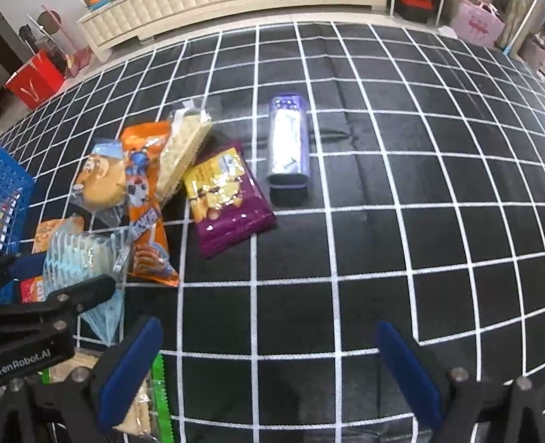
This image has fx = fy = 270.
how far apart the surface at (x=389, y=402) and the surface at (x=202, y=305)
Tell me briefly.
The surface at (x=389, y=402) and the surface at (x=202, y=305) are 5.4 inches apart.
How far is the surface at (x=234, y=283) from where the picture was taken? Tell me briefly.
Seen from the camera, the surface at (x=234, y=283) lies at a depth of 6.7 inches.
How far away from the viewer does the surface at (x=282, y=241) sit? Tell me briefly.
From the lens, the surface at (x=282, y=241) is about 6.9 inches away.
